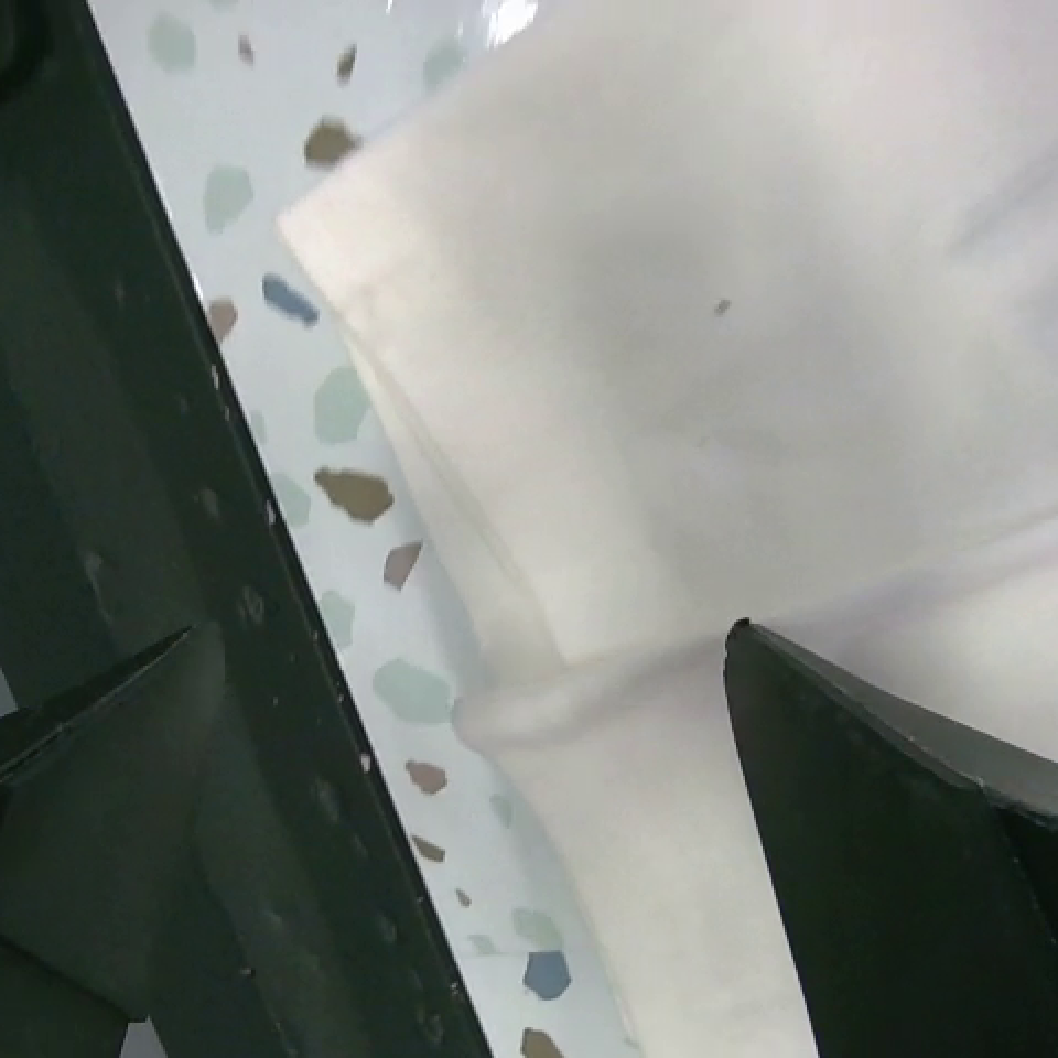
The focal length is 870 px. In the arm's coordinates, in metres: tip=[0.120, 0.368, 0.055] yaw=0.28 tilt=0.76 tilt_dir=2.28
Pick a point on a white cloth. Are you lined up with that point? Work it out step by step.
White cloth: at (750, 307)
Spot straight below the gripper: (547, 589)
Error right in the picture ≈ 0.039 m
Error up in the picture ≈ 0.057 m
Picture right, in the arm's axes = (cos(yaw), sin(yaw)) = (cos(0.28), sin(0.28)) = (0.961, 0.276)
Picture up, in the arm's axes = (-sin(yaw), cos(yaw)) = (-0.276, 0.961)
Move = error right × picture right + error up × picture up = 0.039 × (0.961, 0.276) + 0.057 × (-0.276, 0.961) = (0.022, 0.066) m
New position = tip + move = (0.120, 0.368) + (0.022, 0.066) = (0.142, 0.434) m
Distance to move = √(0.022² + 0.066²) = 0.070 m
Lined up (within 0.02 m)? 0.070 ≥ 0.02, so no
